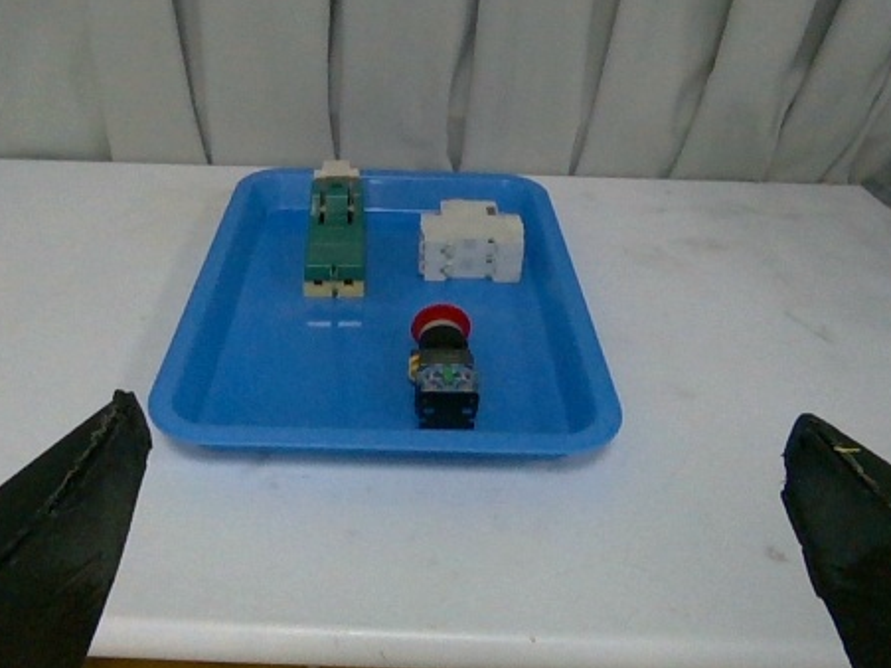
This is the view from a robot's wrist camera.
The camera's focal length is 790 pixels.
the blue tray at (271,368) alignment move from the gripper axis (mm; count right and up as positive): -80, -257
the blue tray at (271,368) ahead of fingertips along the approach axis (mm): 323
